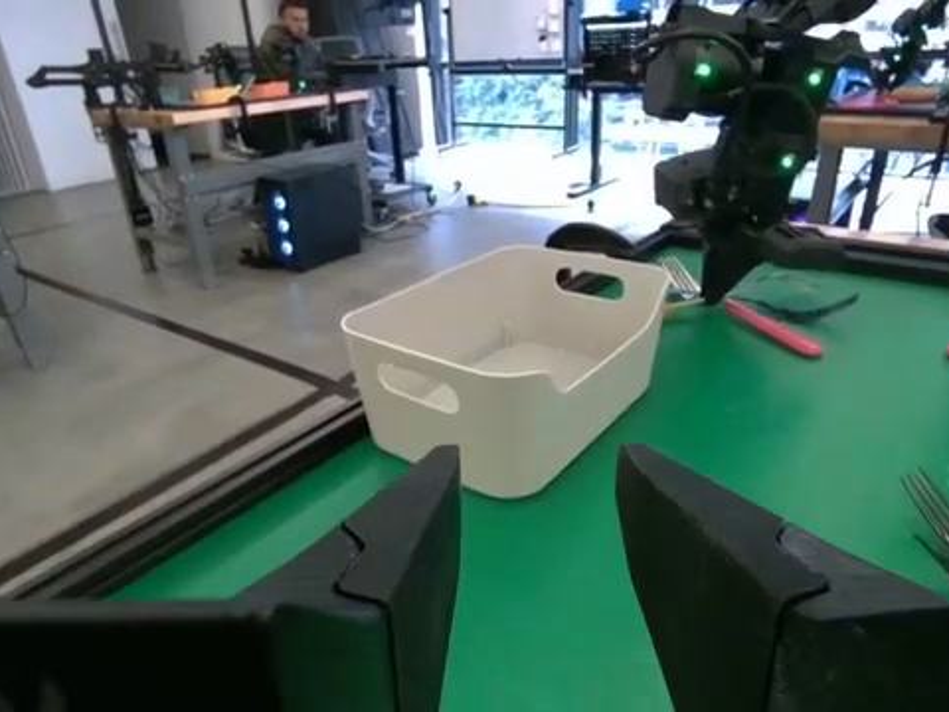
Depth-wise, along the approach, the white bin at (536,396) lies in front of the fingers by 7.9 inches.
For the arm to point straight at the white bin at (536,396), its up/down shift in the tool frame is 2.8 inches down.
